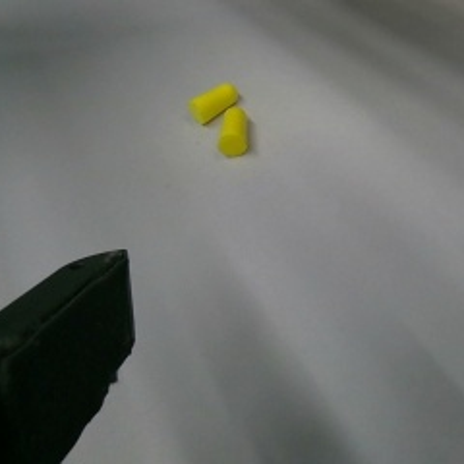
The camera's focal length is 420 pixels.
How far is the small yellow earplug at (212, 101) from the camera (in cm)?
20.6
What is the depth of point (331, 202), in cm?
16.7
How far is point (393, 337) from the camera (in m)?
0.13
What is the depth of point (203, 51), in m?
0.24
